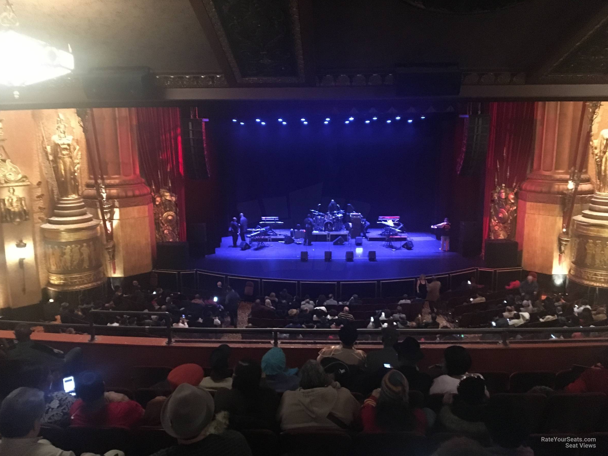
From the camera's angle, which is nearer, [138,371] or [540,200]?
[138,371]

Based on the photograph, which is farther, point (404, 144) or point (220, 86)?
point (404, 144)

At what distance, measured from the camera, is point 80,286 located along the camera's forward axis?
1100 cm

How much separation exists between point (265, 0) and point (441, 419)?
12.1 ft

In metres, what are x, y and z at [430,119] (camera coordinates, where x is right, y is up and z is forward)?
(4.57, 3.92, 16.42)

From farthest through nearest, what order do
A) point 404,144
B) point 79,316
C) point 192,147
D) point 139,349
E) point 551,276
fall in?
point 404,144 → point 551,276 → point 192,147 → point 79,316 → point 139,349

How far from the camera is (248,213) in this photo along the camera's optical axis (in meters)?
17.6

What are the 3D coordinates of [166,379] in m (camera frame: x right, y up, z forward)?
(-1.31, -1.44, 4.31)

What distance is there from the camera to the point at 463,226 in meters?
13.7

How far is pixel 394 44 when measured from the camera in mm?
4897

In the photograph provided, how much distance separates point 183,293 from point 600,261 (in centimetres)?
981

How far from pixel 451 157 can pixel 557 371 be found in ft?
39.0

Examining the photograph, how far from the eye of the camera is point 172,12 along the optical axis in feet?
14.8

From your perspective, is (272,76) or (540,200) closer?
(272,76)

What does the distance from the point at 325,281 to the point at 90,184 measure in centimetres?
666

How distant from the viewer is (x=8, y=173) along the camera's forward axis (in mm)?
9973

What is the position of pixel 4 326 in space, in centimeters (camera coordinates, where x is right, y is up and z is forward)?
(-395, -130, 602)

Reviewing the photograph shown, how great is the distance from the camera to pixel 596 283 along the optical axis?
34.9ft

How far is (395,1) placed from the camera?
4186 mm

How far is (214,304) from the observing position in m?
9.00

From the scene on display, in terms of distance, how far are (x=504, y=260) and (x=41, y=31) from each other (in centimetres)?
1148

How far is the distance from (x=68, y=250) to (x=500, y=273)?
10889 mm

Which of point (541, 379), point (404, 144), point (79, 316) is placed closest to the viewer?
point (541, 379)
